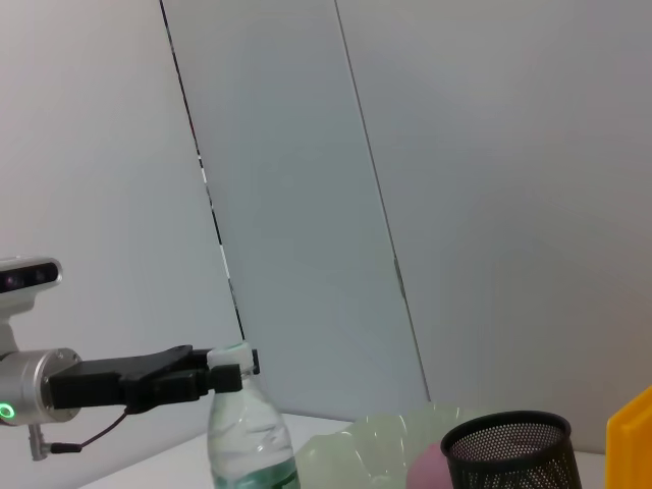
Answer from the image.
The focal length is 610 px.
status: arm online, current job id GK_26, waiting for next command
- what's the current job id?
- GK_26
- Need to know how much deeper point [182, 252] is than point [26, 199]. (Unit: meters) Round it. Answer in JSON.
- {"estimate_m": 0.13}
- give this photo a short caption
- robot gripper holding a clear bottle
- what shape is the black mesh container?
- round, like a cylinder
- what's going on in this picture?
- a robot arm grips a clear bottle by its neck near a pale green scalloped item, a pink object, a black mesh cup and something yellow-orange, with plain pale panels behind.
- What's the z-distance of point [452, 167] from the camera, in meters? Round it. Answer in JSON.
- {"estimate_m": 0.64}
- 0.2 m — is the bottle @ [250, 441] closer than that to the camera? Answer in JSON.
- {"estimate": false}
